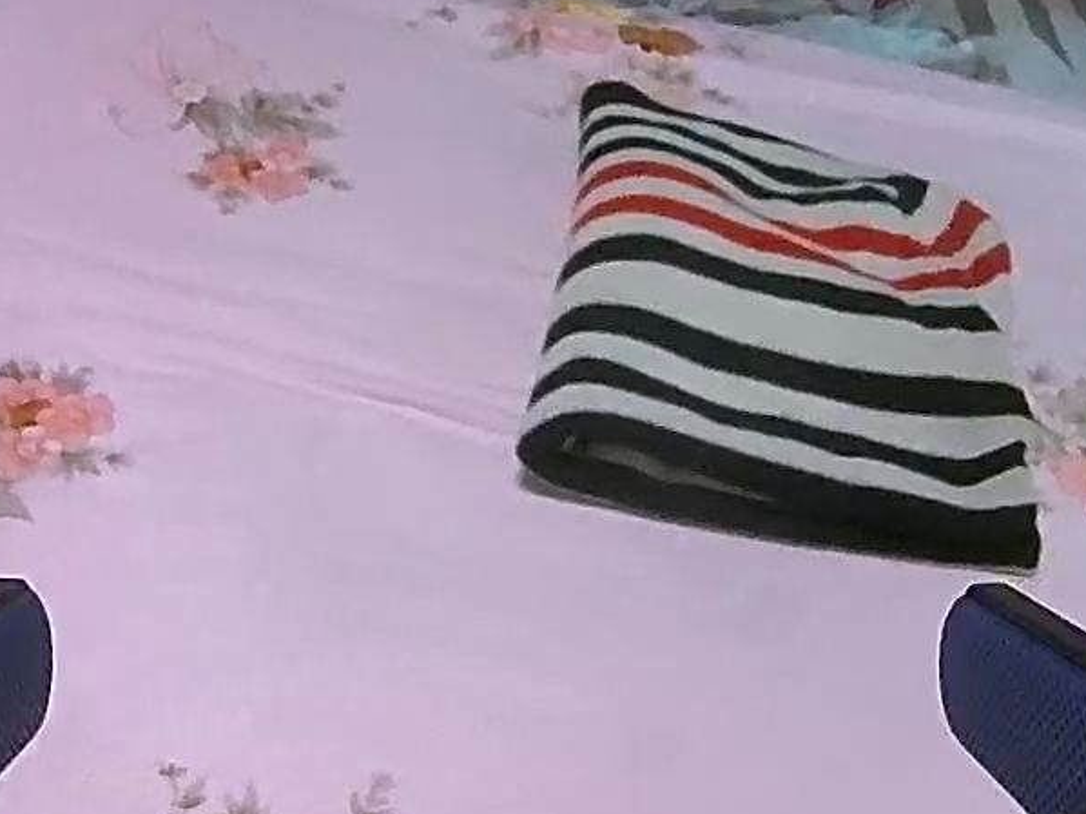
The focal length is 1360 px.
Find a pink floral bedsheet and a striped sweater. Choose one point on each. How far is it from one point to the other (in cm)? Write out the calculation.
Pink floral bedsheet: at (155, 301), depth ~ 60.9 cm
Striped sweater: at (778, 343), depth ~ 56.7 cm
Gap in the image plane ~ 27.8 cm
Depth gap = 60.9 - 56.7 = 4.2 cm
Straight-line distance = sqrt(gap in the image plane**2 + depth gap**2) = sqrt(27.8**2 + 4.2**2) = 28.1 cm
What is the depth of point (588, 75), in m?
0.851
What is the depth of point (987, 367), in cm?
56.4
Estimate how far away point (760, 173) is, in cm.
69.2
